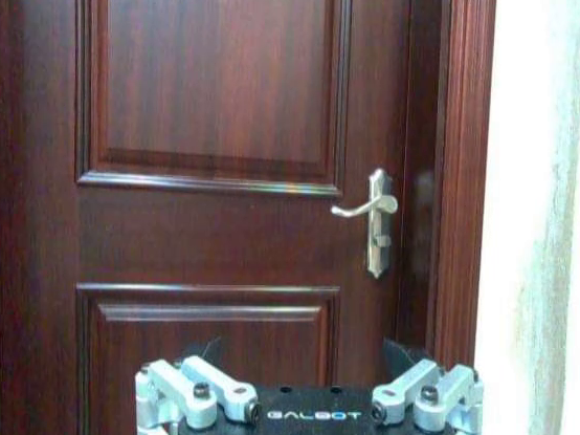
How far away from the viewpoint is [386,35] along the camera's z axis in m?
0.64

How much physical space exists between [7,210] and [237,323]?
39.3 cm

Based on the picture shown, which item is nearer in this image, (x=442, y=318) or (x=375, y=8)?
(x=442, y=318)

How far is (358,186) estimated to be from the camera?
63.7 centimetres

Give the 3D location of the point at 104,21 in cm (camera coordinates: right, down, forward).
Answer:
(-30.5, -24.0, 56.4)

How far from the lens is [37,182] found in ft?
1.81

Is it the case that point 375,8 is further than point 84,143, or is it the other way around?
point 375,8

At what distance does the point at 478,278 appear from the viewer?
1.788 ft

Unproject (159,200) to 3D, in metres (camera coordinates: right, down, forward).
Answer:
(-0.222, -0.021, 0.582)

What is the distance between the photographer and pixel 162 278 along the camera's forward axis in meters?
0.59

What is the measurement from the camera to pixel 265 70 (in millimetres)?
606

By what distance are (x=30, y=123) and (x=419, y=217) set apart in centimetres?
65.3

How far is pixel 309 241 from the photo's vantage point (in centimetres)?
62.5

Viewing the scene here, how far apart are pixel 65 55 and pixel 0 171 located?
0.17m

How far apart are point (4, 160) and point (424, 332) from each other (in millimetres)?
713

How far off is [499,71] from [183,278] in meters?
0.59

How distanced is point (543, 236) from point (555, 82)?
196 millimetres

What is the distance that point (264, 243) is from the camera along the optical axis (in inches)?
24.09

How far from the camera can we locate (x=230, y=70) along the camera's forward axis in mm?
597

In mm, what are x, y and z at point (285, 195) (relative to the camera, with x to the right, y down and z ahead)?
(-8, -29, 615)
